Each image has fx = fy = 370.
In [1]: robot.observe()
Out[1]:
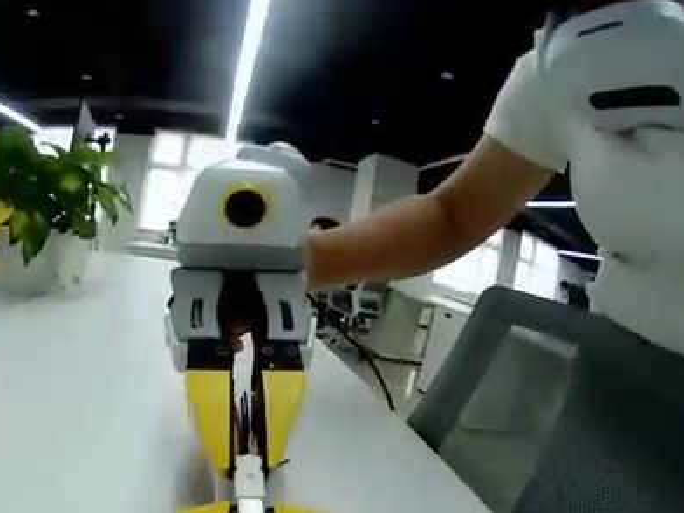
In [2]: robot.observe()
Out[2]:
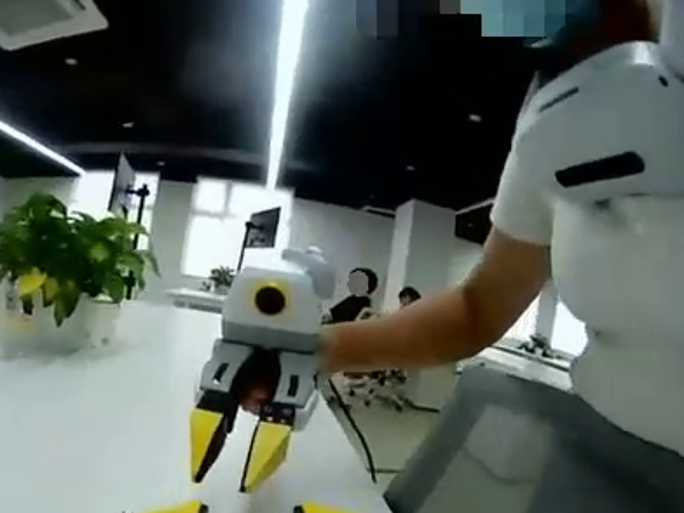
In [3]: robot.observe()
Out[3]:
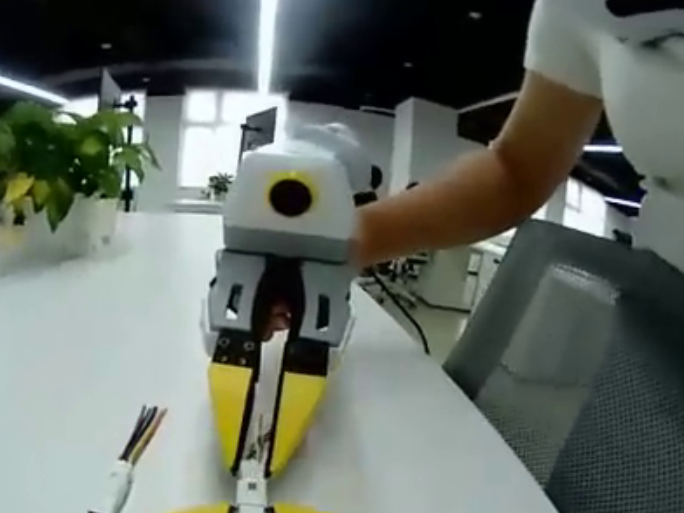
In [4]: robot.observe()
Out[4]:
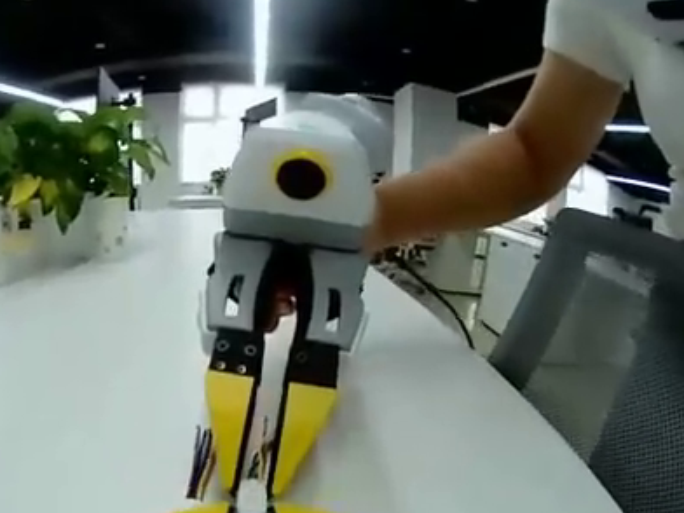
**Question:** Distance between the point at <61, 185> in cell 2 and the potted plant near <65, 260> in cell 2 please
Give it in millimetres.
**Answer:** 6356 mm

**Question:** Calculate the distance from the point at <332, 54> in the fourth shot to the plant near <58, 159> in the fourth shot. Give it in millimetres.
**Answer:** 4789 mm

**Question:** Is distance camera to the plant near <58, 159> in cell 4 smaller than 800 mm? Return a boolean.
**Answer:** true

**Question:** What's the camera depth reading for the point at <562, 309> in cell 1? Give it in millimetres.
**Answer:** 304 mm

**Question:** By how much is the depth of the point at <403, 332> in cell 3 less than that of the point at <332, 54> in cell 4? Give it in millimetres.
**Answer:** 4053 mm

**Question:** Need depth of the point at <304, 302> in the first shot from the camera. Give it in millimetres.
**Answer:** 217 mm

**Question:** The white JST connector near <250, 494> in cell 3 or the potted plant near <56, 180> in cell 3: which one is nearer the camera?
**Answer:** the white JST connector

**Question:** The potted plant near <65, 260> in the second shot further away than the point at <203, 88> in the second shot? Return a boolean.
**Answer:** false

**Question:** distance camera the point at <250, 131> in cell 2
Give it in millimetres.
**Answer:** 4122 mm

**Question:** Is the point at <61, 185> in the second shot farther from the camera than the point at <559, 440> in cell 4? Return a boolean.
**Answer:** true

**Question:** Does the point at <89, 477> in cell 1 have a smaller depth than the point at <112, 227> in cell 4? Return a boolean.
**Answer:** true

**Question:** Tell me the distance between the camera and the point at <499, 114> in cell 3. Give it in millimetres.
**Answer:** 4971 mm

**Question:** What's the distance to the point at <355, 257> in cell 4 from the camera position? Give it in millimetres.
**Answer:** 209 mm

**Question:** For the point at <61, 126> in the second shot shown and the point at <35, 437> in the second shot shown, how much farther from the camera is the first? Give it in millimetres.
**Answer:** 3381 mm

